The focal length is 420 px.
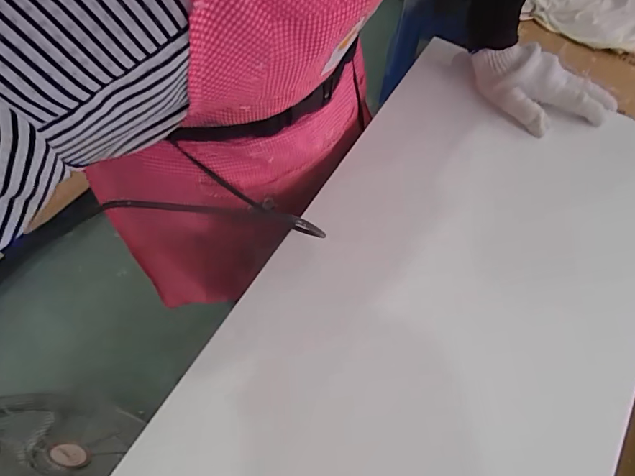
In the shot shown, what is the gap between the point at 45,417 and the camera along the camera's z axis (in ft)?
3.435

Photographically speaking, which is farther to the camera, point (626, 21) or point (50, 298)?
point (50, 298)

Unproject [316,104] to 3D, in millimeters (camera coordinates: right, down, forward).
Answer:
(0, -126, 410)

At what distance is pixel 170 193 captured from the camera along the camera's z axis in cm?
44.2

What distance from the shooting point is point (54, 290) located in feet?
4.009

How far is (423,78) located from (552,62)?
147 mm

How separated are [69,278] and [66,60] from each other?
1225 millimetres

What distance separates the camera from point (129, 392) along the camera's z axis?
1.151 m

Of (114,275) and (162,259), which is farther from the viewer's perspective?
(114,275)

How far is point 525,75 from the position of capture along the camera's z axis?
45.1 centimetres

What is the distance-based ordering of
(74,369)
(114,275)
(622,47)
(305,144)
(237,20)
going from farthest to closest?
(114,275), (74,369), (622,47), (305,144), (237,20)

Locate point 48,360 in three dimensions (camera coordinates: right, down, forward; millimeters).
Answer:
(-688, 321, 1130)

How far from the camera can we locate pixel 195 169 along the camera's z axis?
426mm

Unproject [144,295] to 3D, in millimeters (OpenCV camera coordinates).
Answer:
(-510, 177, 1288)

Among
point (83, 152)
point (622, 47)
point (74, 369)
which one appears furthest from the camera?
point (74, 369)

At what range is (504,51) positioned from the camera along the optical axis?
0.461 meters

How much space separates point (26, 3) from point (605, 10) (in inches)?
29.14

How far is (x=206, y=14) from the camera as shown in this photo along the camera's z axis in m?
0.210

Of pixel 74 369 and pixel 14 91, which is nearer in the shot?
pixel 14 91

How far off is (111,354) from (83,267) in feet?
0.895

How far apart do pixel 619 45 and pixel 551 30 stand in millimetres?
100

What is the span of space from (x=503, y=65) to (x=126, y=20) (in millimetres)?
403

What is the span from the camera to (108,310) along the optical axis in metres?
1.252
